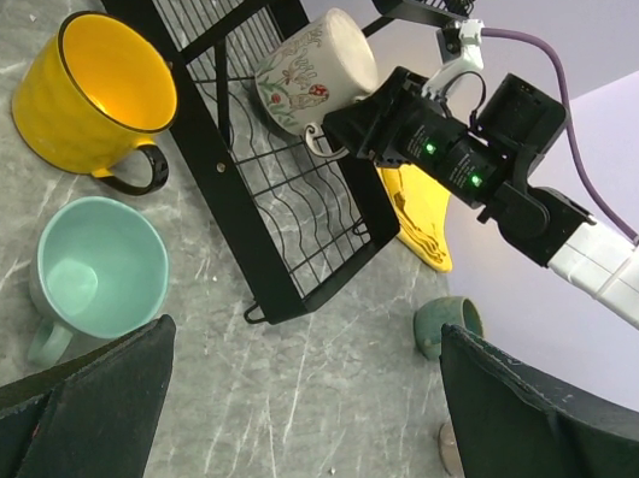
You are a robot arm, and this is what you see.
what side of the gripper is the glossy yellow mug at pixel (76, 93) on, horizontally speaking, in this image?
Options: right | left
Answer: left
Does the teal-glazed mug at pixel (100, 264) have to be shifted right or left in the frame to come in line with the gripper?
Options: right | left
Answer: right
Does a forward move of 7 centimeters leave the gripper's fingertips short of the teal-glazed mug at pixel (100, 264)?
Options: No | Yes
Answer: Yes
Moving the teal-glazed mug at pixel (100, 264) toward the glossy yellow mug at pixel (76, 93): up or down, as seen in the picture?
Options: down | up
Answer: up
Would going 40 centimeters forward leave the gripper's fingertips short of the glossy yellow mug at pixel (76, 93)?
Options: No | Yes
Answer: No
